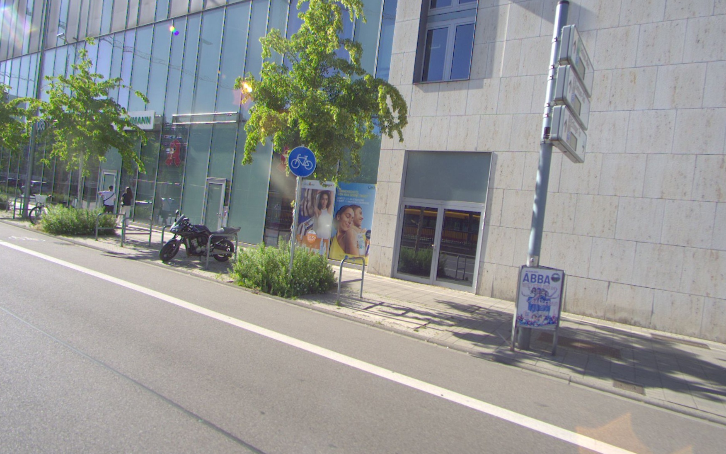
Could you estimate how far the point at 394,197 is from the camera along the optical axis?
1179 cm

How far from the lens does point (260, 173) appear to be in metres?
15.1

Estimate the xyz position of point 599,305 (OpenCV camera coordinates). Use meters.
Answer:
(5.27, 1.67, 8.93)

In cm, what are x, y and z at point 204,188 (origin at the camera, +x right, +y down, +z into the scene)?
(-636, -149, 1667)

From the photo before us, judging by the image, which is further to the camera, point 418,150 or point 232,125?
point 232,125

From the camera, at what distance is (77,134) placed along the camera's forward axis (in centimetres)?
1334

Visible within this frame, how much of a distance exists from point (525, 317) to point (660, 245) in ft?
15.0

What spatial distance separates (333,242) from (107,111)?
836 cm

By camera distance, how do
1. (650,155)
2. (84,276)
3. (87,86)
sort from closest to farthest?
(84,276) → (650,155) → (87,86)

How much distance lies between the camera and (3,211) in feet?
63.9

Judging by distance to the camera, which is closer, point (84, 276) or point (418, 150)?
point (84, 276)

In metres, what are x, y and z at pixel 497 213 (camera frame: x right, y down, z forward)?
(3.39, -0.32, 10.20)

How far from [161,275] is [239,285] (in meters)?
1.68

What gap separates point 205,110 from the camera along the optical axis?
1705 centimetres

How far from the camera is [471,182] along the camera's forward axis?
1071cm

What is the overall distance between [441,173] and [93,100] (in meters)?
11.8

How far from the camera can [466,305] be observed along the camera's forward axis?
8.92 m

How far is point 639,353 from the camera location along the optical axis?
6.60 metres

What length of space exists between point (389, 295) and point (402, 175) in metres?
3.84

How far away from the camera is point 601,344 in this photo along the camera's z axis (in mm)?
6921

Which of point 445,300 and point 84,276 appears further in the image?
point 445,300

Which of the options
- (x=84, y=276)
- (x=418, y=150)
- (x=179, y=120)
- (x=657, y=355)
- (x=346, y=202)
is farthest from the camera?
(x=179, y=120)

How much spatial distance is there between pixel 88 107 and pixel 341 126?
34.9 feet
